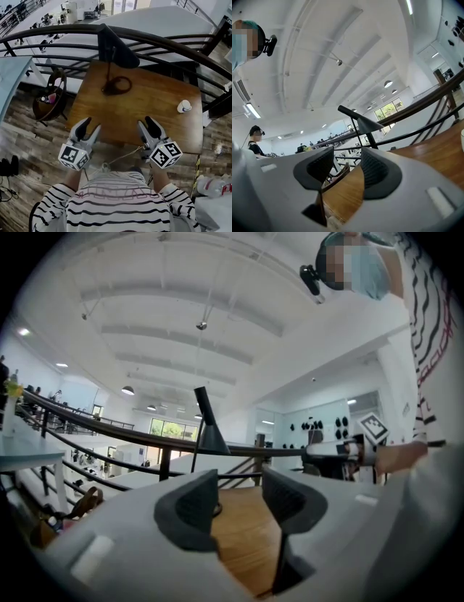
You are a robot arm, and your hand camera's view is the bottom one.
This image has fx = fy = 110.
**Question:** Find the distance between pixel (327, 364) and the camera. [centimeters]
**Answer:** Somewhere near 131.9 centimeters.

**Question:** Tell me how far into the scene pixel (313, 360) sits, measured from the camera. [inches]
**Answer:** It's about 59.4 inches away.

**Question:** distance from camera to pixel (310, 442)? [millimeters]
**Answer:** Approximately 1361 millimeters.

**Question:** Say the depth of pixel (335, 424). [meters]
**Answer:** It's roughly 2.475 meters from the lens.

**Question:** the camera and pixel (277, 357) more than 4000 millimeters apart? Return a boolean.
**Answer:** false

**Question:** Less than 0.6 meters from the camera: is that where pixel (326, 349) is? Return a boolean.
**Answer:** false

